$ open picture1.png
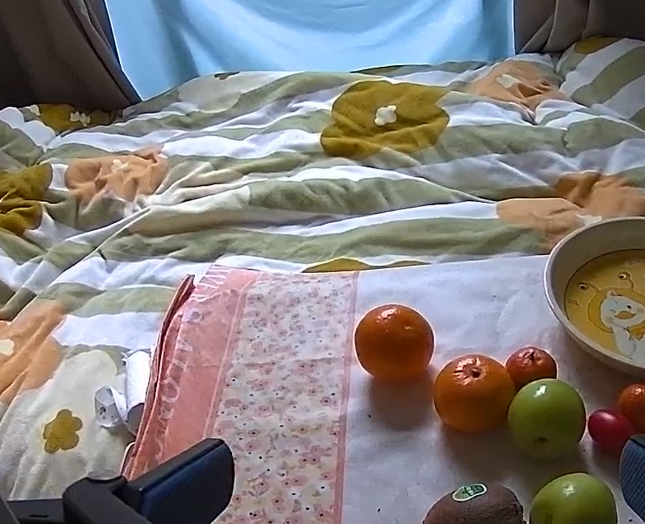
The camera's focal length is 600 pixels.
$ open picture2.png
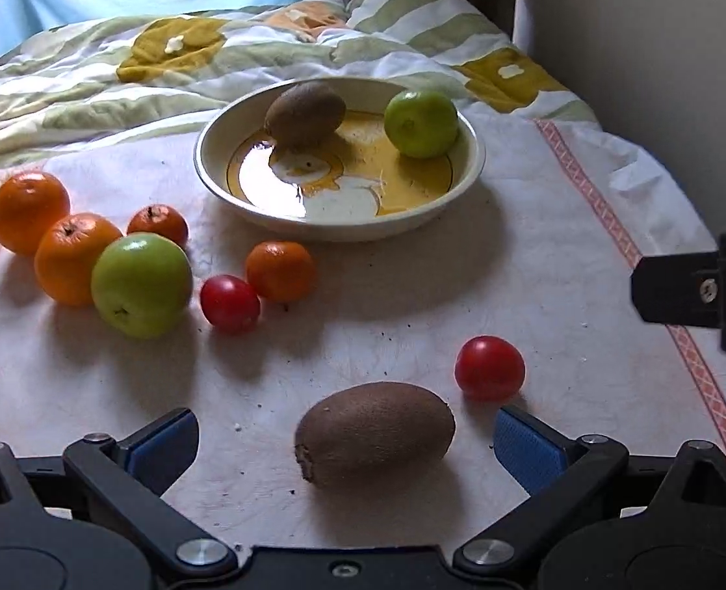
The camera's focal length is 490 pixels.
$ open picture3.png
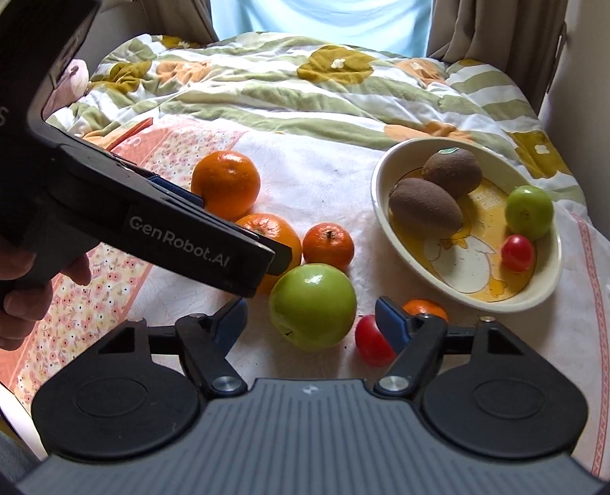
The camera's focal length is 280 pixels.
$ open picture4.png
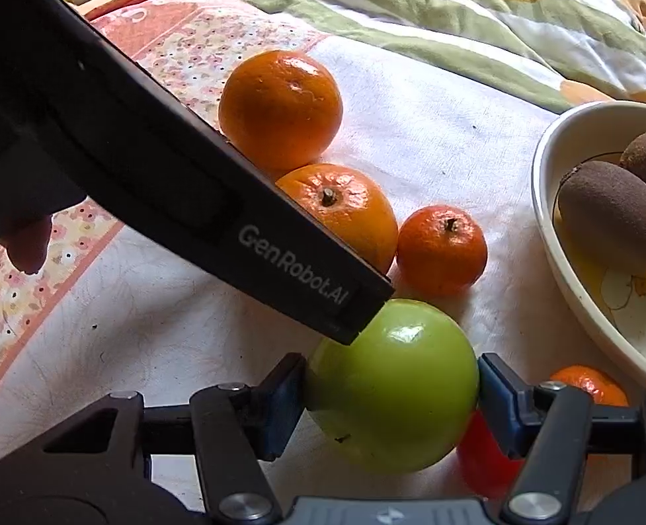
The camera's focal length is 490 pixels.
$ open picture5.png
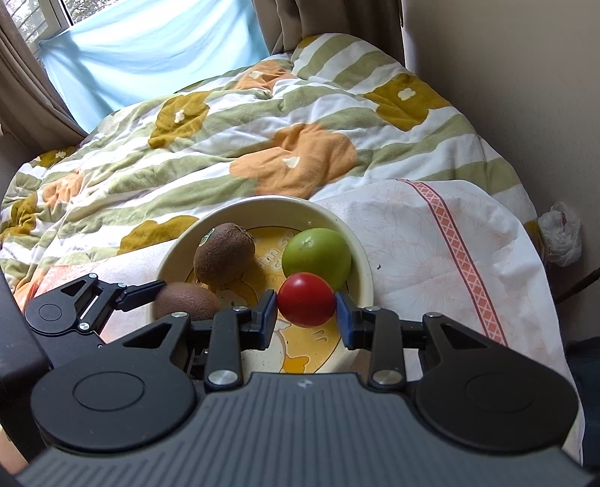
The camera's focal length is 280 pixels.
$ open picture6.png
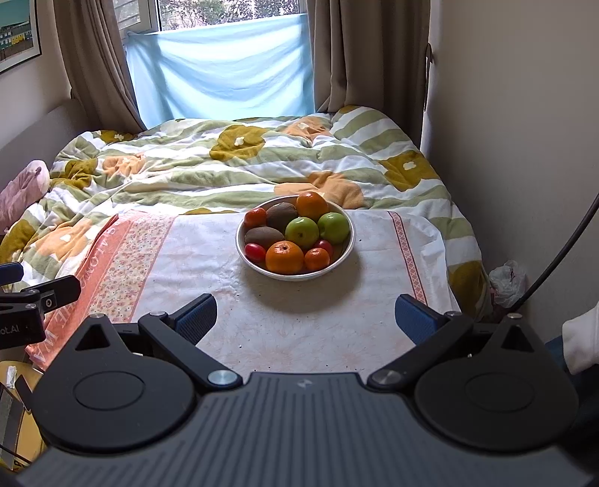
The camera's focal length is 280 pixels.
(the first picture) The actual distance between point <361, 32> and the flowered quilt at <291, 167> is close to 69.6 cm.
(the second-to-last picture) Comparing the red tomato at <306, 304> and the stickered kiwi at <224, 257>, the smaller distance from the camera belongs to the red tomato.
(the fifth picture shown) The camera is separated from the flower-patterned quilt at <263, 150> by 68.0 cm.
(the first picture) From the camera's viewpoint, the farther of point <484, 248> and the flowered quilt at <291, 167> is the flowered quilt at <291, 167>.
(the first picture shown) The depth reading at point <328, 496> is 39.8 cm.
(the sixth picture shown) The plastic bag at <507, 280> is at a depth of 69.9 cm.
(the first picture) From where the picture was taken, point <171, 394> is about 50.2 cm away.
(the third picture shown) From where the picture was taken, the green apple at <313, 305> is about 12.0 cm away.
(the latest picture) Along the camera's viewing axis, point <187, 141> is 122.8 cm out.
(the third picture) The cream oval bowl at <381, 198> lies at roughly 23.0 cm from the camera.
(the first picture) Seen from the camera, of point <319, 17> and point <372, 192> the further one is point <319, 17>.
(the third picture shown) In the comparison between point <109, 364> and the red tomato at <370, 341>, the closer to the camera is point <109, 364>.
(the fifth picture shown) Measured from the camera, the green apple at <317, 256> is 20.3 cm away.
